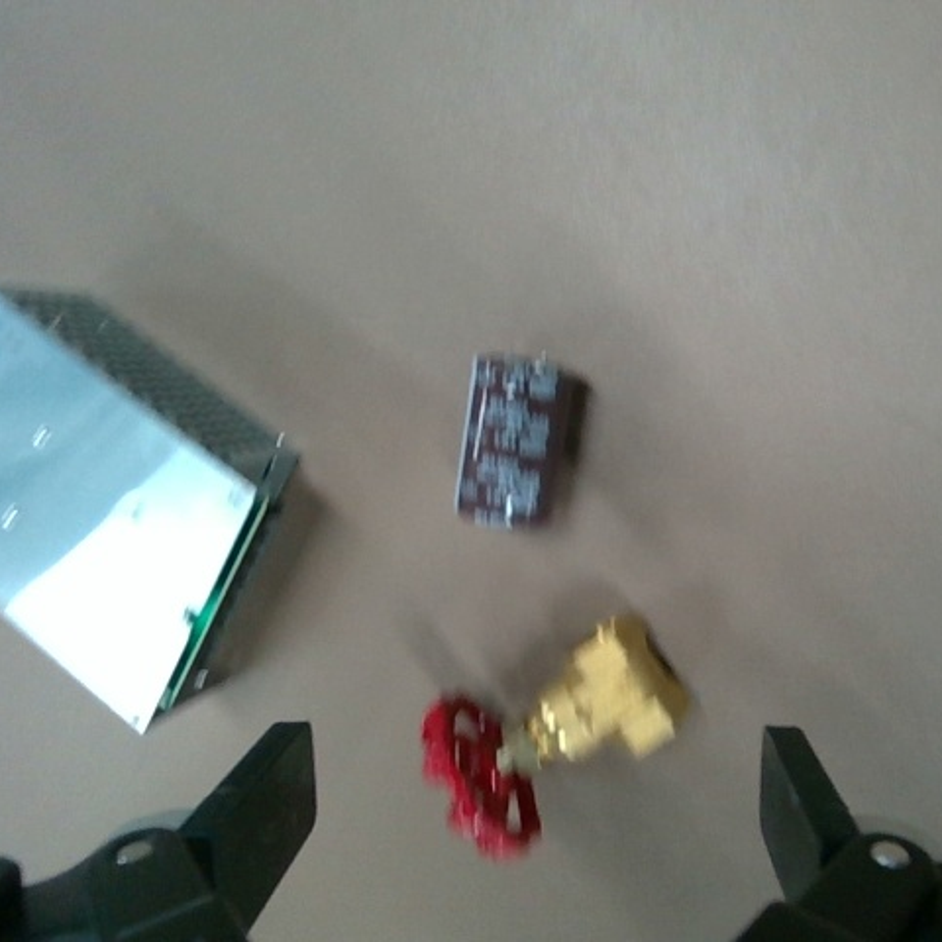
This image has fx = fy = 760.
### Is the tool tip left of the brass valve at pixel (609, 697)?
Yes

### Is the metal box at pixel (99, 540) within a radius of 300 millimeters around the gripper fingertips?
Yes

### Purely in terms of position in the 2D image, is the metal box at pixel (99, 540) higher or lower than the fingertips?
In the 2D image, the metal box at pixel (99, 540) appears higher than the fingertips.

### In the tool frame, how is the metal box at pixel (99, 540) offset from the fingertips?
Move the gripper 14.7 centimeters left, 3.5 centimeters up and 8.2 centimeters forward.

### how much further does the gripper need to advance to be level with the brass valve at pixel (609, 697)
Something like 5.4 centimeters.

